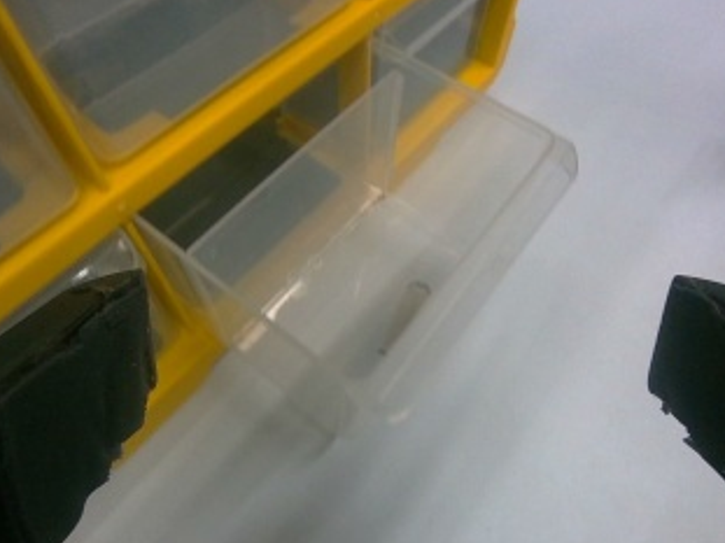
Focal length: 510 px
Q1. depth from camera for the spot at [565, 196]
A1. 29.9 centimeters

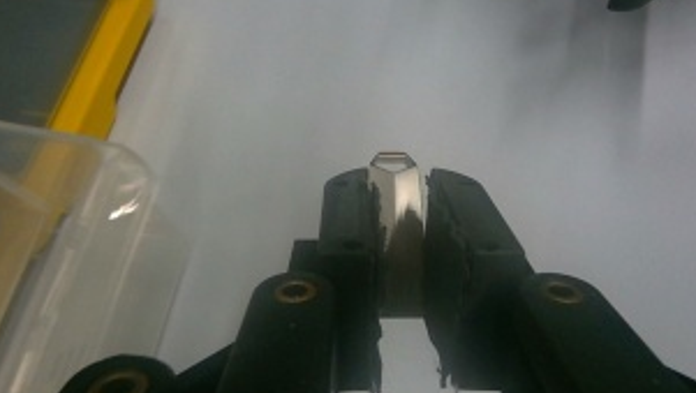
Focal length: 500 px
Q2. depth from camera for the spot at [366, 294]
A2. 7.8 centimeters

